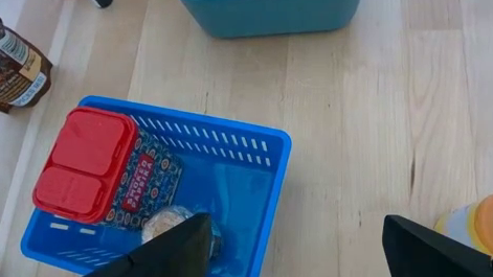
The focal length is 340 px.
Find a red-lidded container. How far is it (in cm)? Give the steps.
Location: (84, 170)
Opposite edges: (65, 217), (106, 111)
Apparent span = sqrt((106 - 65)**2 + (217 - 111)**2) = 114 px
True span ~ 6.4 cm
Distance = focal length * true span / apparent span = 340 * 6.4 / 114 = 19.1 cm
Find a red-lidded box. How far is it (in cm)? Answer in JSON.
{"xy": [109, 177], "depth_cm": 19.0}
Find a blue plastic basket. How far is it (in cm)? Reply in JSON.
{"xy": [232, 152], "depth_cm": 24.6}
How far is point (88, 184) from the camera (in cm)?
18.7
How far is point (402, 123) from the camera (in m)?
0.258
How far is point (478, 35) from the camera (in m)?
0.269
